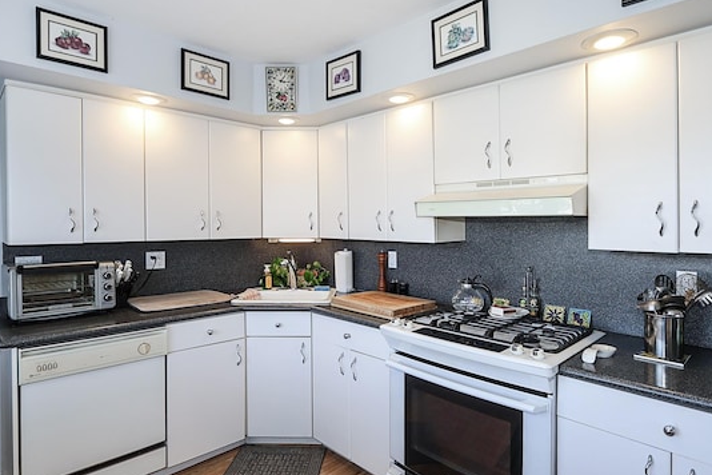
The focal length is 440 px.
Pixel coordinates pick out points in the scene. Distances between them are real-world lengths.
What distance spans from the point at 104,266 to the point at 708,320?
2933 mm

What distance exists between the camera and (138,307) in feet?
8.55

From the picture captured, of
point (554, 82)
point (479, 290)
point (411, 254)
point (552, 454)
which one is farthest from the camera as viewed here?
point (411, 254)

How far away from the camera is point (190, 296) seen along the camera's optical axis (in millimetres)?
2954

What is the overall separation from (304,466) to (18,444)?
55.4 inches

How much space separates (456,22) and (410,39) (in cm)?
31

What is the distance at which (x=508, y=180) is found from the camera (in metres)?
2.13

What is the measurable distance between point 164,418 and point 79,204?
1.26 m

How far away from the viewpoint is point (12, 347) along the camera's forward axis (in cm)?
197

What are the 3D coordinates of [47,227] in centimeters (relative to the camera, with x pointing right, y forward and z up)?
(-161, 234, 5)

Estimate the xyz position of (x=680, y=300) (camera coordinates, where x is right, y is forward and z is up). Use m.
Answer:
(1.21, 1.62, -0.23)

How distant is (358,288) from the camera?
10.9 feet

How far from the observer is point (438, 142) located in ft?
8.01

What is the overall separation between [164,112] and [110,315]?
1.25 m

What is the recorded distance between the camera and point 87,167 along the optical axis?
2461mm

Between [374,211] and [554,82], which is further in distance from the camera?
[374,211]

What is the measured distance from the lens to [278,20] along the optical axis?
2.32m

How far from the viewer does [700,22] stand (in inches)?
61.4

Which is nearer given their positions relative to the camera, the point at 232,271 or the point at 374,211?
the point at 374,211

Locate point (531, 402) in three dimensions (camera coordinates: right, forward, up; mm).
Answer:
(656, 1643, -614)

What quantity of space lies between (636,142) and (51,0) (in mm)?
2684

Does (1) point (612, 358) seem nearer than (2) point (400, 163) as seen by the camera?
Yes

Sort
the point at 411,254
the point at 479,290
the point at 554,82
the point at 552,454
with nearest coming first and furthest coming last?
the point at 552,454 → the point at 554,82 → the point at 479,290 → the point at 411,254
